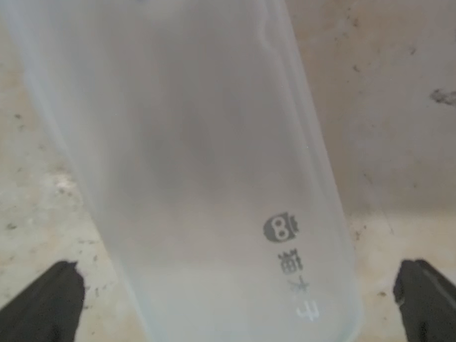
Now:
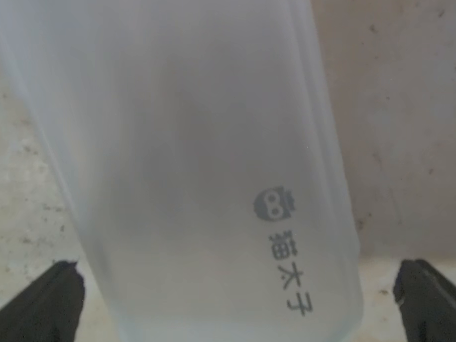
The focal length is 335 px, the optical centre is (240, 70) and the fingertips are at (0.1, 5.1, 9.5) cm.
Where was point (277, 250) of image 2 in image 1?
[285, 266]
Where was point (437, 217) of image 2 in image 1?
[424, 224]
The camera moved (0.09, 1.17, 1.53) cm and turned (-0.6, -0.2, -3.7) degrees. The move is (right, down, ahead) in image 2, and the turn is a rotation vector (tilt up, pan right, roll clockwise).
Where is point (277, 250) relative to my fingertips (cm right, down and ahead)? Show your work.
Same point in image 1: (285, 266)
Lens distortion: small, but non-square pixels can throw off triangulation
Depth by eye ≈ 10.5 cm
Right of the camera ≈ 1.1 cm
Down from the camera ≈ 5.2 cm
From the fingertips = (right, down, depth) - fingertips = (1.1, 5.2, 10.5) - (0.1, 5.1, 9.5) = (1.0, 0.1, 1.0) cm
Between the fingers? maybe
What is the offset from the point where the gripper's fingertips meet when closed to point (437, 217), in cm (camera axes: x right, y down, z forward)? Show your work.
Same point in image 1: (424, 224)
Lens distortion: small
Corrected for the turn = (424, 224) rotated by (0.6, 0.2, 3.7) degrees = (414, 232)
Parallax in x = 414 - 437 = -23 px
Pixels from centre = 414 - 240 = 174 px
Depth = (focal length × move right - pixels from centre × move ahead) / parallax = (335 × 0.09 - 174 × 1.53) / (-23) = (30.15 - 266.22) / (-23) = -236.07 / (-23) = 10.3 cm
Right of the camera ≈ 6.1 cm
Down from the camera ≈ 4.2 cm
From the fingertips = (right, down, depth) - fingertips = (6.1, 4.2, 10.3) - (0.1, 5.1, 9.5) = (6.0, -0.9, 0.8) cm
Between the fingers? no
